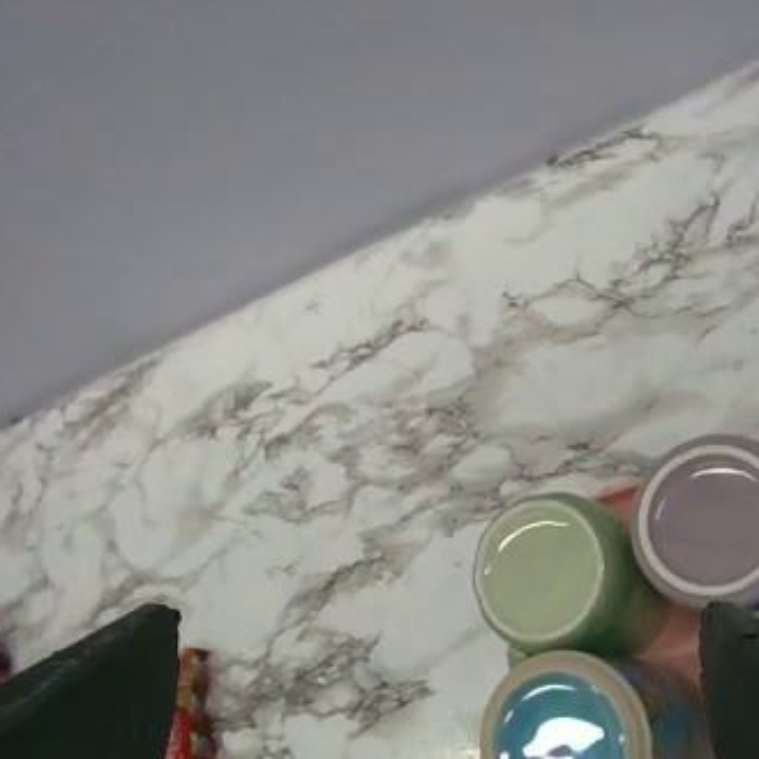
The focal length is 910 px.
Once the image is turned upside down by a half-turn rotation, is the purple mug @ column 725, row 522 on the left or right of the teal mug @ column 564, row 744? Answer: Left
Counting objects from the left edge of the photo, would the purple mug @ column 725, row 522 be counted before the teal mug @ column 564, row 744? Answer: No
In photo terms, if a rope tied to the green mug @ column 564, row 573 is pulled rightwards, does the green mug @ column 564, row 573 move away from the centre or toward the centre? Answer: Away from the centre
